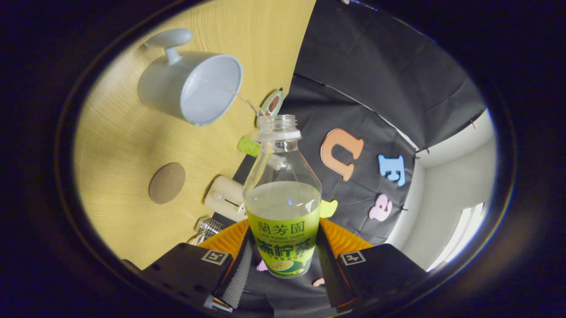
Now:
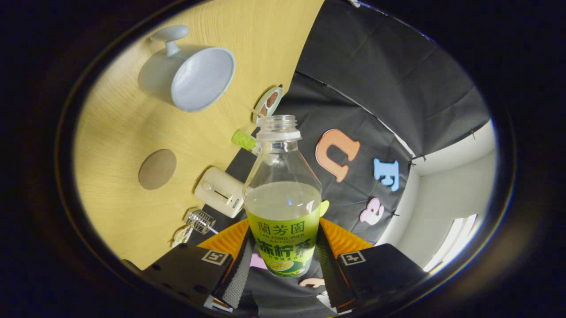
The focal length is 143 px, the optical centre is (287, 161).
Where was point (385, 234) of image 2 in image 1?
[395, 229]
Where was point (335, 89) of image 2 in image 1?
[334, 88]
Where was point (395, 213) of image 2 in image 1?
[404, 208]
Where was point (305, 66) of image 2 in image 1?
[303, 67]
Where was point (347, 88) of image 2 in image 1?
[346, 87]
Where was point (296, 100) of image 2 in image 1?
[298, 103]
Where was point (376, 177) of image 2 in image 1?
[382, 173]
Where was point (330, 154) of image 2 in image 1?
[335, 154]
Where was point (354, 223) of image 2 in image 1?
[364, 221]
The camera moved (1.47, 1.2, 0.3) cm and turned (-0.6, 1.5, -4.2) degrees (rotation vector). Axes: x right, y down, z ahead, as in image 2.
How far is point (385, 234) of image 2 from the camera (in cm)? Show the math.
Match in image 1: (395, 229)
Lens distortion: too large to triangulate
Depth: about 92.9 cm
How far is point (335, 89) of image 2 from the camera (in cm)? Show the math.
Match in image 1: (334, 88)
Lens distortion: too large to triangulate
Depth: about 84.1 cm
